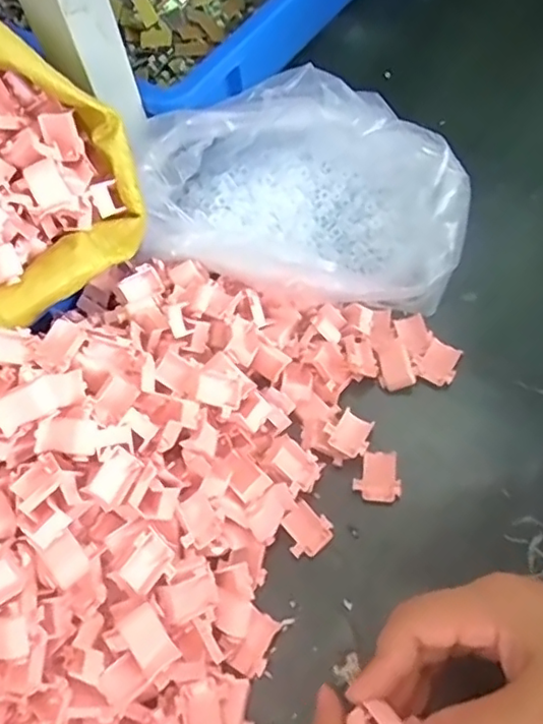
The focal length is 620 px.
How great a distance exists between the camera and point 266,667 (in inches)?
14.14

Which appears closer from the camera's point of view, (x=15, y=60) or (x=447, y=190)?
(x=15, y=60)

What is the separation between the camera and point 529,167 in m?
0.642

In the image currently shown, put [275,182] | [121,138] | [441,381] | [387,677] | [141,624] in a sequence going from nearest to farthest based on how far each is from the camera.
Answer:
[387,677], [141,624], [121,138], [441,381], [275,182]

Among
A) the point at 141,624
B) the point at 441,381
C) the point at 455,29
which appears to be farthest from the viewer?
the point at 455,29

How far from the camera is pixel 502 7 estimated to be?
604 millimetres

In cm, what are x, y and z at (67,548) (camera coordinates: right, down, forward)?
(-11.0, 10.1, 33.6)

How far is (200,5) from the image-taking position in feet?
1.886

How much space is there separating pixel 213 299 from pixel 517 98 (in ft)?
1.384

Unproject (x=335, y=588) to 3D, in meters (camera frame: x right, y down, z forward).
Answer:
(0.038, 0.135, 0.376)

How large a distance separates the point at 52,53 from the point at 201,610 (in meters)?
0.365

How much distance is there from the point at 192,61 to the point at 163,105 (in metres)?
0.111

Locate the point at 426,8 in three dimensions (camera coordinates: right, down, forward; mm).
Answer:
(157, -359, 615)

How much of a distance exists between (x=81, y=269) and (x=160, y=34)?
30.5 cm

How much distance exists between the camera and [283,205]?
481mm

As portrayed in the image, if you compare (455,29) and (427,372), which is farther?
(455,29)

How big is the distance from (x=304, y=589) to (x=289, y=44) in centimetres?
45.9

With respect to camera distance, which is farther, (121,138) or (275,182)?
(275,182)

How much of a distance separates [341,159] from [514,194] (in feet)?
0.913

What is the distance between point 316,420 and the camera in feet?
1.341

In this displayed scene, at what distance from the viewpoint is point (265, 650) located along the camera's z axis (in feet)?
1.190

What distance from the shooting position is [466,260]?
0.773 metres

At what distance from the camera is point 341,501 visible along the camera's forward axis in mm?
395
